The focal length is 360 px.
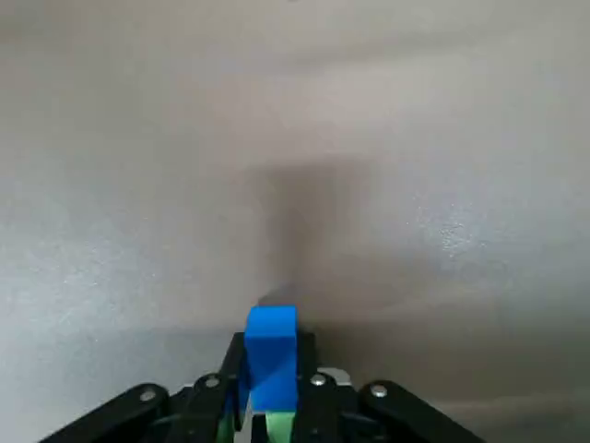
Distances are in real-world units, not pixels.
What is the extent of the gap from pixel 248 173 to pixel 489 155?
8.9 cm

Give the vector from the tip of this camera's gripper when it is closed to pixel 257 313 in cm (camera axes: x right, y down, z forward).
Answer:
(-0.7, -1.9, -1.5)

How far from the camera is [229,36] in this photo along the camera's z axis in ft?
0.39

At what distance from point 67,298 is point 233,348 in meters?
0.08

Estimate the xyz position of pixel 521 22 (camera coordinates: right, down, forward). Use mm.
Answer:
(74, -66, 116)

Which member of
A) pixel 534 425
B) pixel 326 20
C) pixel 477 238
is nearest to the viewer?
pixel 326 20

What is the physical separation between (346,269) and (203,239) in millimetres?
59

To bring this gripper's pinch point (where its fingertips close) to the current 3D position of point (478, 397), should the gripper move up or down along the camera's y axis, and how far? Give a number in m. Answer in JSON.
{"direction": "down", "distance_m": 0.027}

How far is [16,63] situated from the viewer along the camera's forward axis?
0.12 m

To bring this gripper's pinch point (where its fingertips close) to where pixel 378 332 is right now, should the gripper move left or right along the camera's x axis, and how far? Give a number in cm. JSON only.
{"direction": "right", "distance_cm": 4.5}

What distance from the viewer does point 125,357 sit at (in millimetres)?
164

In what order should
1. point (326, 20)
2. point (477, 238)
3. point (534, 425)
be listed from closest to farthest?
1. point (326, 20)
2. point (477, 238)
3. point (534, 425)

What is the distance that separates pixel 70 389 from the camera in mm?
171

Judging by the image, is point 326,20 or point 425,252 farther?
point 425,252

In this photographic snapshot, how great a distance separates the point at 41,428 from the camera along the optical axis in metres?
0.18

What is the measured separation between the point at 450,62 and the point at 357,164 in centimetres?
4.6

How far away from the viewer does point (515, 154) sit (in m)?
0.13

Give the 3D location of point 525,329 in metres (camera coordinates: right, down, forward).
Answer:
(0.100, 0.046, 0.154)

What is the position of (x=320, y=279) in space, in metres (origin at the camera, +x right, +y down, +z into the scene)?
(0.010, 0.023, 0.148)

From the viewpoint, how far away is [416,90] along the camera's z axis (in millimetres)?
124

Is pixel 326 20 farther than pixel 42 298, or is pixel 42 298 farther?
pixel 42 298

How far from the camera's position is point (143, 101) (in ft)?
0.42

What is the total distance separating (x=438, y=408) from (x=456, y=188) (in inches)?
4.21

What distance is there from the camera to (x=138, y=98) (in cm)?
12.7

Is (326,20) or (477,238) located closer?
(326,20)

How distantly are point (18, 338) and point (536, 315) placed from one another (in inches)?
9.07

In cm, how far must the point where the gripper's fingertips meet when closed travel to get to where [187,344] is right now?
4.1
